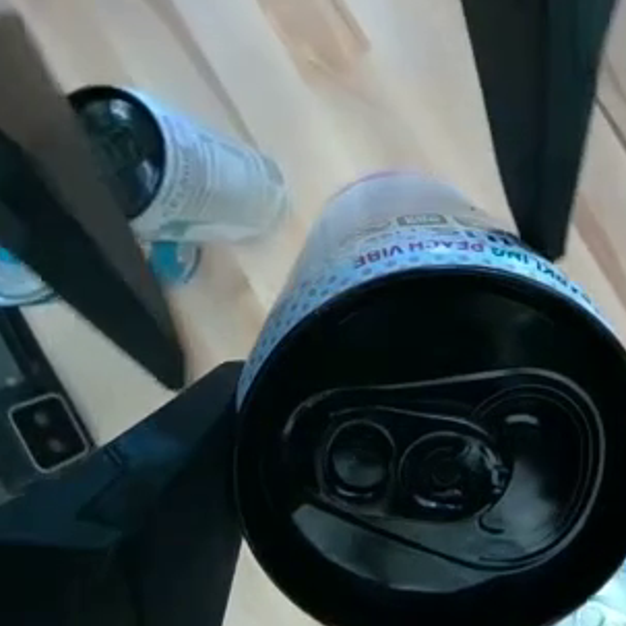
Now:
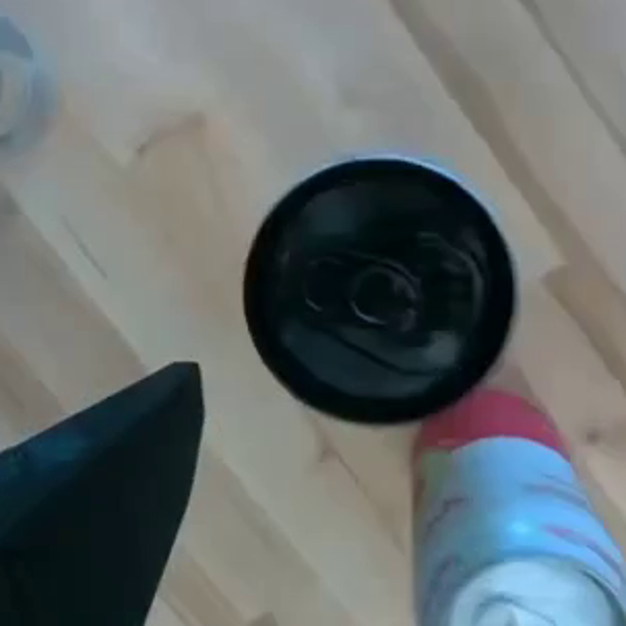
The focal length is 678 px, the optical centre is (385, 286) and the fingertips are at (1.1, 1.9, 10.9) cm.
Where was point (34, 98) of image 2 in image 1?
[279, 211]
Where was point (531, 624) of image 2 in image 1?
[617, 620]
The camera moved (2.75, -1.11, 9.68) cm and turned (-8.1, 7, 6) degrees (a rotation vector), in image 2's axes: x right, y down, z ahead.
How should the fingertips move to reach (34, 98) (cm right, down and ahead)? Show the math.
In image 1: (279, 211)
Lens distortion: small
Corrected for the turn = (279, 211) rotated by (8.1, -7, -6) degrees = (175, 125)
Parallax in x = 175 - 34 = 141 px
Pixels from centre = 175 - 385 = -210 px
Depth = (focal length × move right - pixels from centre × move ahead) / parallax = (678 × 2.75 - (-210) × 9.68) / 141 = (1864.5 - (-2032.8)) / 141 = 3897.3 / 141 = 27.6 cm
Right of the camera ≈ -14.5 cm
Down from the camera ≈ -7.7 cm
From the fingertips = (right, down, depth) - fingertips = (-14.5, -7.7, 27.6) - (1.1, 1.9, 10.9) = (-15.6, -9.6, 16.7) cm
Between the fingers? no
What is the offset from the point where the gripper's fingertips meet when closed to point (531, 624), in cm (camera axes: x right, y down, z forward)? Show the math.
In image 1: (617, 620)
Lens distortion: small
Corrected for the turn = (617, 620) rotated by (8.1, -7, -6) degrees = (544, 480)
Parallax in y = 480 - 624 = -144 px
Pixels from centre = 480 - 286 = 194 px
Depth = (focal length × move down - pixels from centre × move ahead) / parallax = (678 × (-1.11) - 194 × 9.68) / (-144) = (-752.58 - 1877.92) / (-144) = -2630.5 / (-144) = 18.3 cm
Right of the camera = (x - centre x) × depth / focal length = (531 - 385) × 18.3 / 678 = 3.9 cm
Down from the camera = (y - centre y) × depth / focal length = (624 - 286) × 18.3 / 678 = 9.1 cm
From the fingertips = (right, down, depth) - fingertips = (3.9, 9.1, 18.3) - (1.1, 1.9, 10.9) = (2.8, 7.2, 7.4) cm
Between the fingers? no
